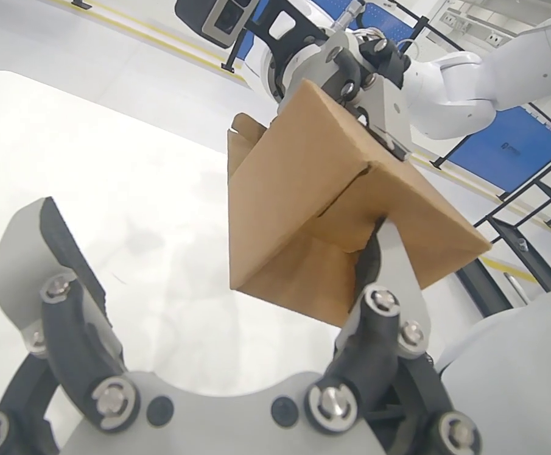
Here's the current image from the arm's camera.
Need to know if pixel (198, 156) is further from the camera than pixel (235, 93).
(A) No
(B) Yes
A
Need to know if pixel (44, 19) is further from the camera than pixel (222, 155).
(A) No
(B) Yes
B
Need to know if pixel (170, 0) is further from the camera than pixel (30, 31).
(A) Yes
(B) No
A
